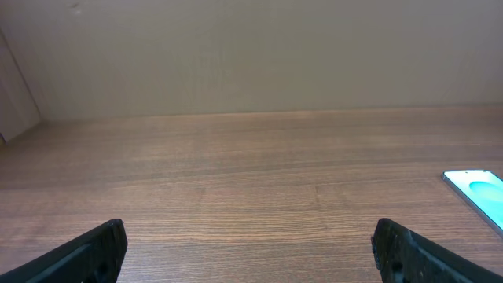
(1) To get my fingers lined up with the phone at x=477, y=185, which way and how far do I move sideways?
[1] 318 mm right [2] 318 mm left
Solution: [1]
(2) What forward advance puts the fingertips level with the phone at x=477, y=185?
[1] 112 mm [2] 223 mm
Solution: [2]
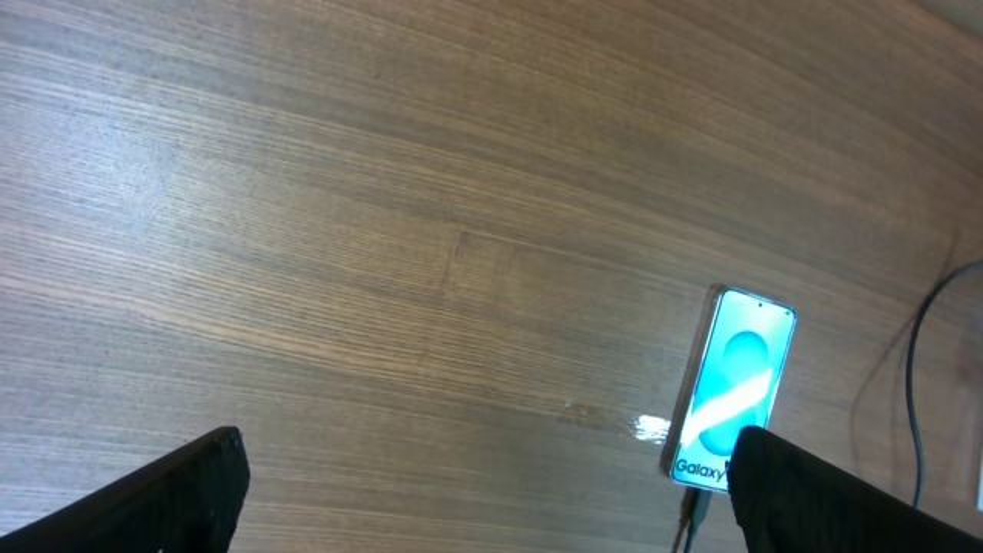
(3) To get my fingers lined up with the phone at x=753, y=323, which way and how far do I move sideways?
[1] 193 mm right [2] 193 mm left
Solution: [1]
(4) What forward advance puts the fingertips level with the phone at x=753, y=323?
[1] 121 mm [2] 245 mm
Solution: [2]
